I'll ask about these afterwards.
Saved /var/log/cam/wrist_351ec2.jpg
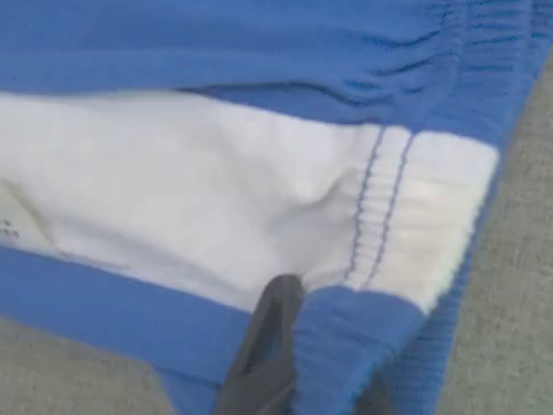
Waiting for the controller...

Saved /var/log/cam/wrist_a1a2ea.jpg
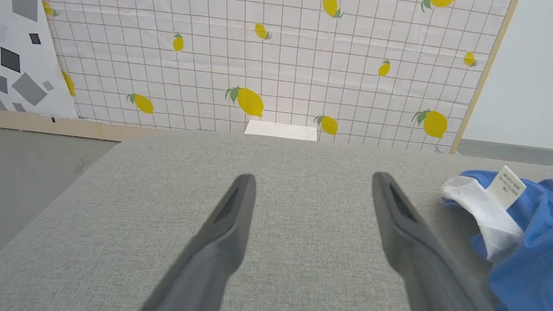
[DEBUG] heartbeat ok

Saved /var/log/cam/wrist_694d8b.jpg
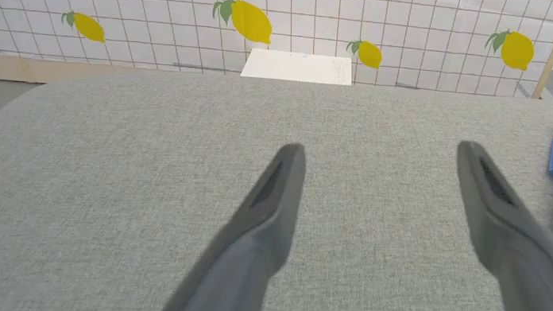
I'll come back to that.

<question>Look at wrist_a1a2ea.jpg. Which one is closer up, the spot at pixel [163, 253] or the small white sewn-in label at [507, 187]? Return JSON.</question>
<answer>{"estimate": "small white sewn-in label at [507, 187]"}</answer>
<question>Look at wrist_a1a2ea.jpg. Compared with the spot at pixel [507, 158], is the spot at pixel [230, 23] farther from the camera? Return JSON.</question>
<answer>{"estimate": false}</answer>
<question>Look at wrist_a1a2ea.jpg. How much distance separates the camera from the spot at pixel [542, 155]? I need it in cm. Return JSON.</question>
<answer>{"estimate_cm": 109.0}</answer>
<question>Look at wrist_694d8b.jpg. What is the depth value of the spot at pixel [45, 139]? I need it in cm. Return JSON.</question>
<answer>{"estimate_cm": 30.6}</answer>
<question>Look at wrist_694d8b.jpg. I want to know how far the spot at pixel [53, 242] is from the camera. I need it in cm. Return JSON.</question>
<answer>{"estimate_cm": 23.0}</answer>
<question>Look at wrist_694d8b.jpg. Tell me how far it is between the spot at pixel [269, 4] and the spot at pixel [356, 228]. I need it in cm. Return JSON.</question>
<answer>{"estimate_cm": 66.1}</answer>
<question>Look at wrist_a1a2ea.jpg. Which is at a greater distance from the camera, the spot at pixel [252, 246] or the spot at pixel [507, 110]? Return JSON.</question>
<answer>{"estimate": "spot at pixel [507, 110]"}</answer>
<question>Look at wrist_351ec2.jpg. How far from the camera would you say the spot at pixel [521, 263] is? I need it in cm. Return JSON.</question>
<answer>{"estimate_cm": 11.2}</answer>
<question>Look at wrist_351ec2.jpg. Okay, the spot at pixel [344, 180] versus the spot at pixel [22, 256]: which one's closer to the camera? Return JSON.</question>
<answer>{"estimate": "spot at pixel [344, 180]"}</answer>
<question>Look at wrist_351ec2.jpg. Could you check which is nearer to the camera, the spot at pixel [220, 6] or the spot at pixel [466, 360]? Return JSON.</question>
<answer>{"estimate": "spot at pixel [466, 360]"}</answer>
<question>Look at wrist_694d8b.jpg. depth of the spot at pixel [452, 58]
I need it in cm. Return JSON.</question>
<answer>{"estimate_cm": 78.8}</answer>
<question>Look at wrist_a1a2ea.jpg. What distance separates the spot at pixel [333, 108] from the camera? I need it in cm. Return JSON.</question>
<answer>{"estimate_cm": 90.5}</answer>
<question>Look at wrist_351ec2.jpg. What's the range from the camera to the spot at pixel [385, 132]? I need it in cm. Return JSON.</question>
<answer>{"estimate_cm": 11.5}</answer>
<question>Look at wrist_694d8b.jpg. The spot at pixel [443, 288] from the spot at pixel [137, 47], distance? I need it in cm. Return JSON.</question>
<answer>{"estimate_cm": 85.5}</answer>
